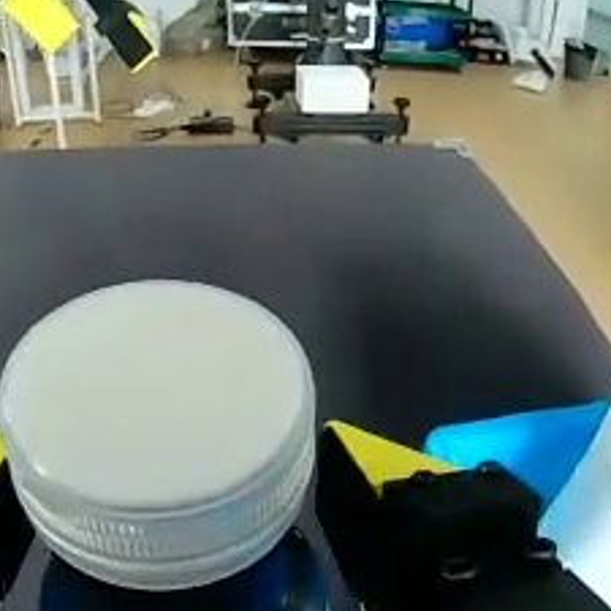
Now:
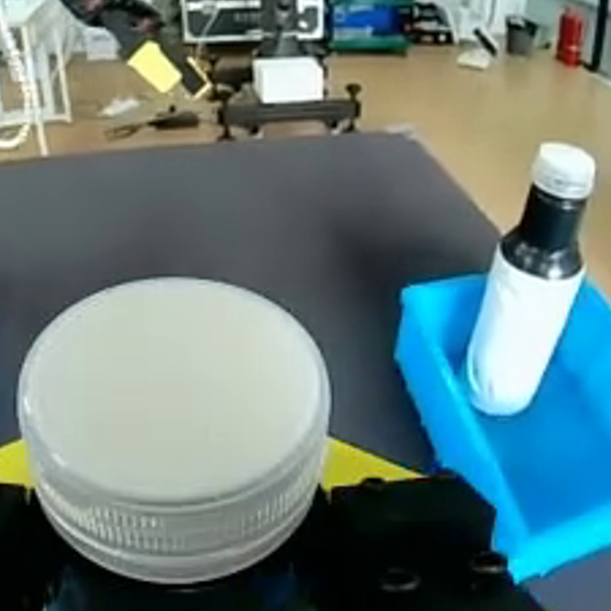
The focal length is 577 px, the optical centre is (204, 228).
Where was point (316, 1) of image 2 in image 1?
[368, 9]
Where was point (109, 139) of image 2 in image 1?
[136, 140]
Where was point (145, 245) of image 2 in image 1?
[61, 281]
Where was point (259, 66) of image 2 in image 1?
[301, 72]
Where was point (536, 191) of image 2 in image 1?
out of view
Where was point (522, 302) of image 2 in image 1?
out of view
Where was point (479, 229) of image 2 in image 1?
[551, 290]
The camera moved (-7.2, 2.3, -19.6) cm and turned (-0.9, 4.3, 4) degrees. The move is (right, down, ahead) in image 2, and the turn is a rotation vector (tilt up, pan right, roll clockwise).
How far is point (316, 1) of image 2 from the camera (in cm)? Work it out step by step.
Same point in image 1: (368, 9)
Lens distortion: too large to triangulate
Depth by eye ~ 365.0 cm
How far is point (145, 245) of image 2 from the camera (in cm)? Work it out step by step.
Same point in image 1: (61, 281)
Lens distortion: small
With the camera's turn undone = (61, 281) rotated by (0.9, -4.3, -4) degrees = (18, 284)
Shift in x = 18 - 145 = -127 px
Pixels from centre = 18 - 204 = -186 px
Depth = (focal length * move right - pixels from centre * move ahead) / shift = (577 * (-7.2) - (-186) * (-19.6)) / (-127) = (-4154.4 - 3645.6) / (-127) = -7800 / (-127) = 61.4 cm
